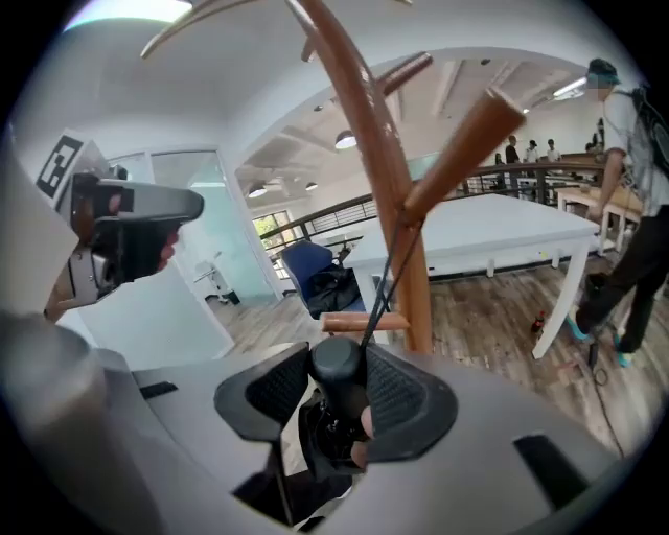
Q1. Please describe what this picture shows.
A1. A gripper with black jaws holds a dark object with thin cords beside a brown wooden stand with pegs, in a bright room with a white table, a blue chair and several people.

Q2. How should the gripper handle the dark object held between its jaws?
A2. It should keep a firm, steady hold on the object and move slowly so that the attached cords do not snag on the wooden pegs.

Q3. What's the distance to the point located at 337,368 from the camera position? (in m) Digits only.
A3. 0.08

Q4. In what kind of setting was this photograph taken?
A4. It was taken indoors, in a bright room with white walls and a wood-look floor.

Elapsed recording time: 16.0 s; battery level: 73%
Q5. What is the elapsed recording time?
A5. The elapsed recording time is 16.0 s.

